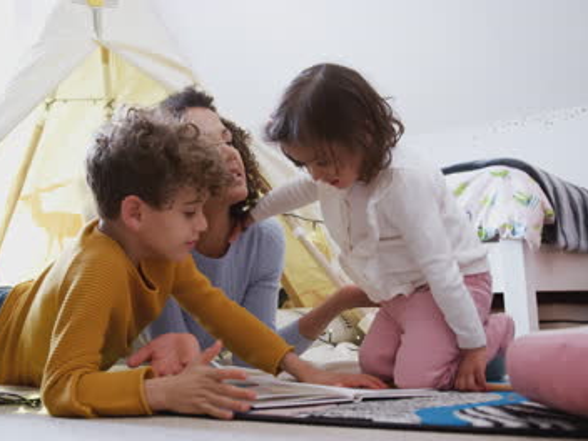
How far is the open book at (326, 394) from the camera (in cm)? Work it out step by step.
Edge pixels: (245, 371), (434, 393)
True size ≈ 24.0 cm
Apparent size = √((434 - 245)² + (393 - 371)²) = 190 px
Focal length ≈ 750 px
Depth = focal length · true size / apparent size = 750 · 24.0 / 190 = 94.7 cm
